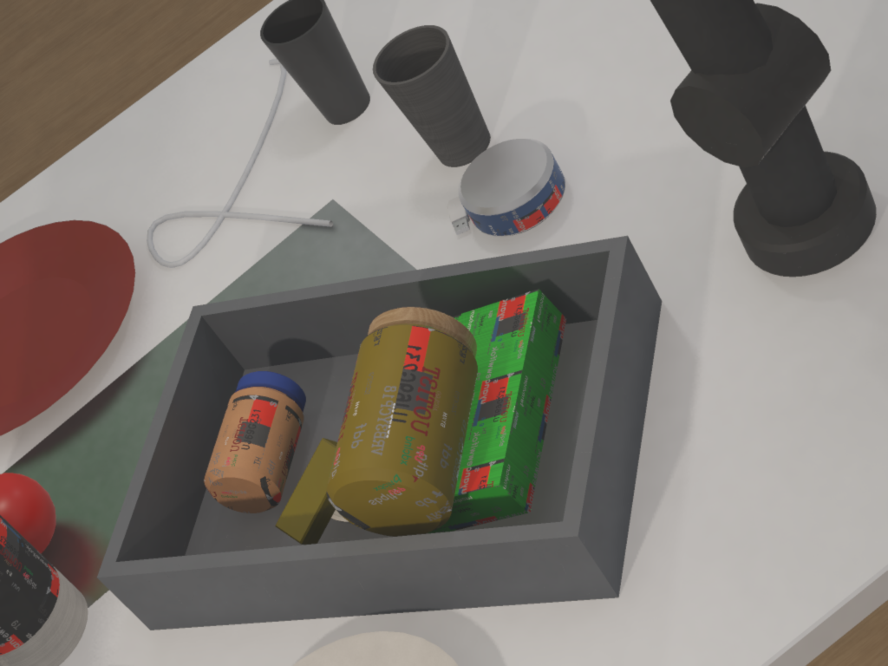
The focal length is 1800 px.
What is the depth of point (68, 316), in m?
1.661
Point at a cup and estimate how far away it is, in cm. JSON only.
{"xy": [434, 93], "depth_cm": 149.7}
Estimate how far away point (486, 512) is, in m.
1.254
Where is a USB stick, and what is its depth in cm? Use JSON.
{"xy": [458, 216], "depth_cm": 151.0}
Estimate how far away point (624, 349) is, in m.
1.272
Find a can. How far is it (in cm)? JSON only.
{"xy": [512, 187], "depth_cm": 146.2}
